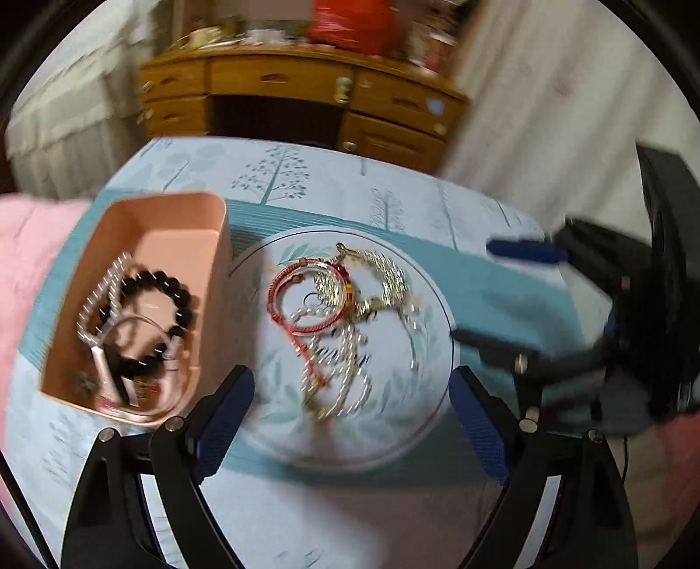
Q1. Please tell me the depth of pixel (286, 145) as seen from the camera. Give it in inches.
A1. 12.4 in.

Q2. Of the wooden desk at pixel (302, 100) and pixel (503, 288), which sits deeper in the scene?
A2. The wooden desk at pixel (302, 100).

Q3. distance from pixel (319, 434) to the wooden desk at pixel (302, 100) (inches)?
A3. 34.9 in.

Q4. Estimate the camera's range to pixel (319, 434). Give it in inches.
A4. 6.2 in.

